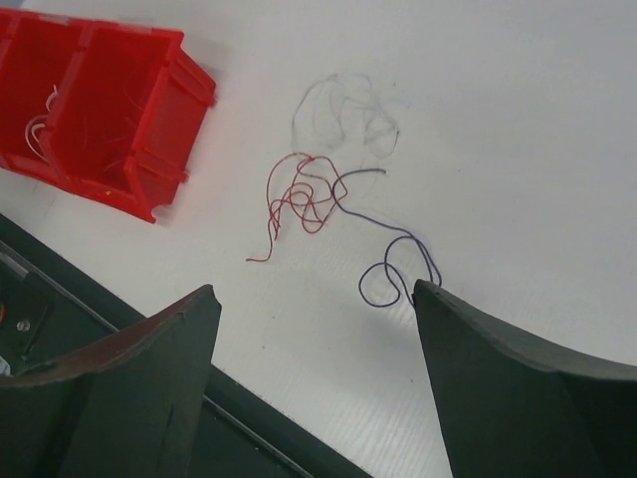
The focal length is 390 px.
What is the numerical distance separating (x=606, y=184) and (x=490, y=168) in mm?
85

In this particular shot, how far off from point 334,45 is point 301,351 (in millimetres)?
304

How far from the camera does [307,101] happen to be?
39.3 cm

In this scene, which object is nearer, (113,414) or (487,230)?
(113,414)

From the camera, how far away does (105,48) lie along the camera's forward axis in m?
0.405

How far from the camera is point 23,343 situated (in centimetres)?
44.5

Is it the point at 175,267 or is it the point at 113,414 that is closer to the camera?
the point at 113,414

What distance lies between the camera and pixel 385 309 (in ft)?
1.093

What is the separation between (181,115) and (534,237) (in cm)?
34.6

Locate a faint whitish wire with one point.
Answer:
(343, 116)

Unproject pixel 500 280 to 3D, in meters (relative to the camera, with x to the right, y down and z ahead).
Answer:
(0.144, 0.029, 0.309)

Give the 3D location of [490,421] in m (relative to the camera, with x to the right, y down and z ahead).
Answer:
(0.037, 0.039, 0.085)

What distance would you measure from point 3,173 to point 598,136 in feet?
2.246

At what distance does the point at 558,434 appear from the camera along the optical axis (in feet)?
0.201

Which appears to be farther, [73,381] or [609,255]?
[609,255]

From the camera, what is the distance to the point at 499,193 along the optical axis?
0.321 metres

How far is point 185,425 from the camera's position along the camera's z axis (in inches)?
4.32

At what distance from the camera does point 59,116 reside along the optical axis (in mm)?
384
